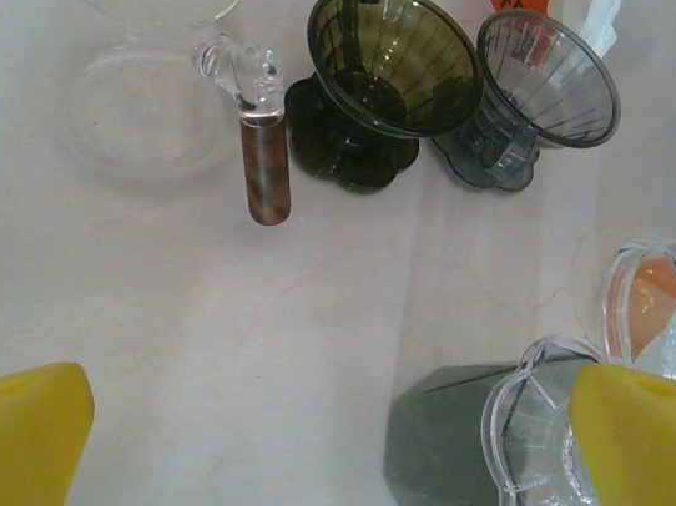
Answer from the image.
Sweeping your eyes across this photo in one direction, from which side, right or left, should you start so that the olive dripper at x=392, y=46 is seen before the wooden handle at x=263, y=163? -> right
Cropping slivers off the image's lower edge, which object is lost sooner, the olive dripper at x=392, y=46 or the wooden handle at x=263, y=163? -> the wooden handle
Someone facing the camera is told to glance toward the dark stand at x=454, y=438. With 12 o'clock straight ahead, should they glance nearer 3 o'clock or 9 o'clock? -> 9 o'clock
If the camera faces along -z, as in OpenGL, which would have the smaller z coordinate, the wooden handle at x=263, y=163 or the grey dripper at x=546, y=76? -> the grey dripper
Which way would a fan aimed from the wooden handle at x=263, y=163 at the grey dripper at x=546, y=76 push the air, left or right as seen by the camera? -> right
